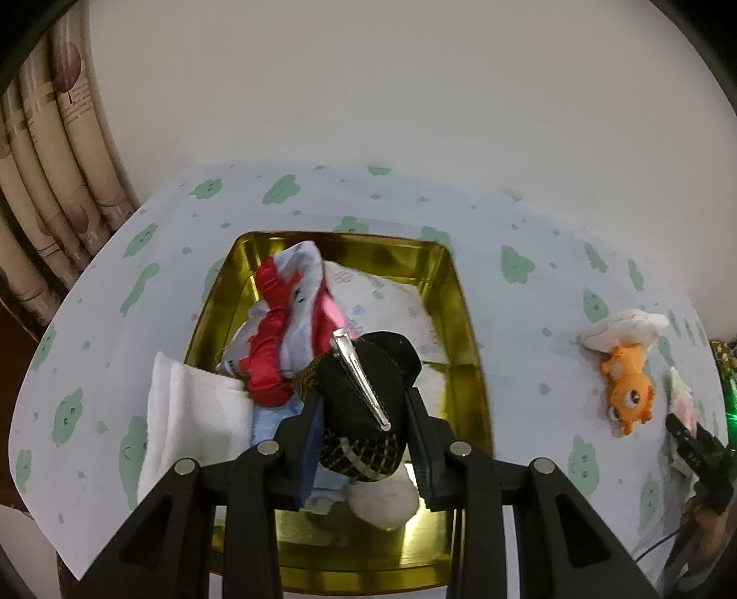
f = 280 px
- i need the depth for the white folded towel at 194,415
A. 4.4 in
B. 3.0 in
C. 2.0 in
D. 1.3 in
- A.
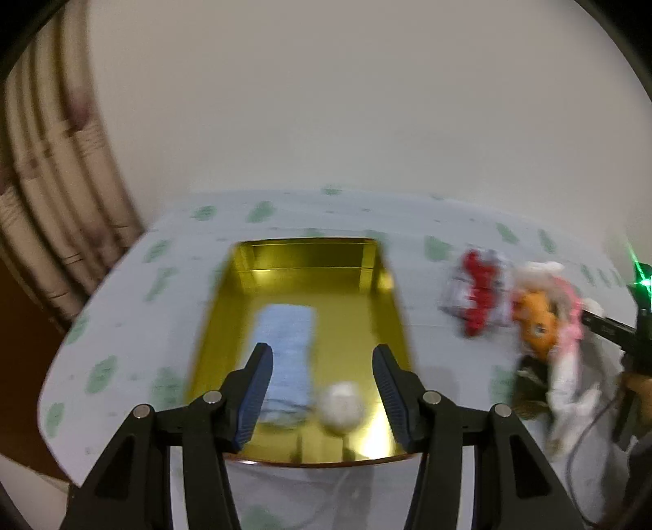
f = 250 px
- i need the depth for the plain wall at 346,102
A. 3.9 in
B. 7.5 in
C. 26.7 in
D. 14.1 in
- D.
